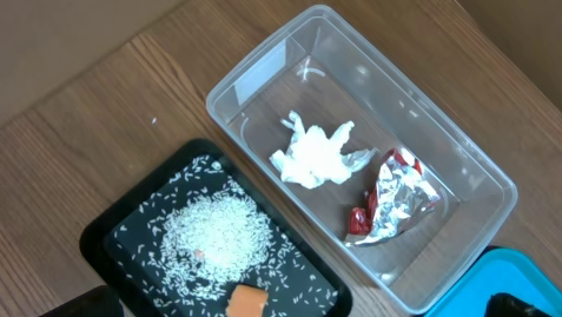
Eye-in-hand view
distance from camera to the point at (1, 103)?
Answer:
456 mm
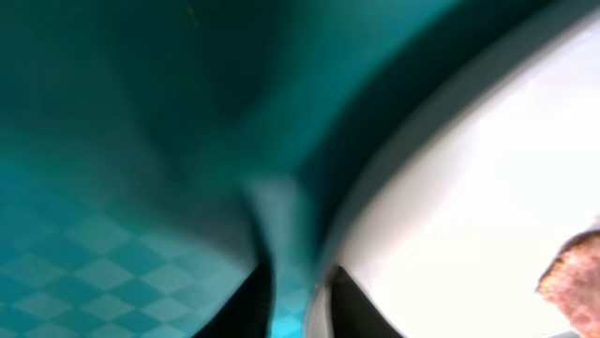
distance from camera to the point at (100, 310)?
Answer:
97 mm
